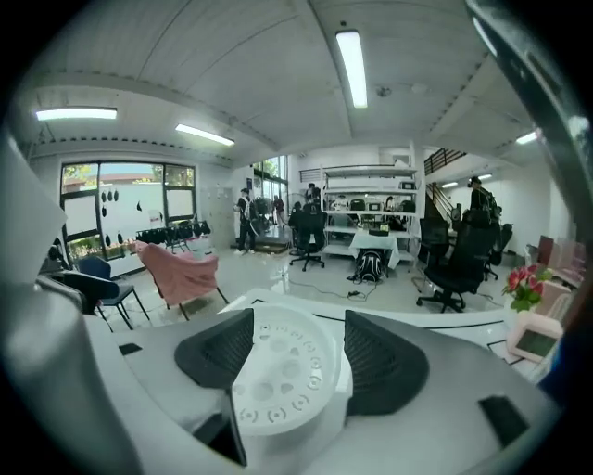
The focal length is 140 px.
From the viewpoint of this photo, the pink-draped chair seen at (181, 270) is 3.4 feet away.
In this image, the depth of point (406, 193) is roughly 7.5 feet.
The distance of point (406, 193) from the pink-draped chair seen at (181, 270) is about 12.1 feet.
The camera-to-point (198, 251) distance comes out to 9.4 feet.
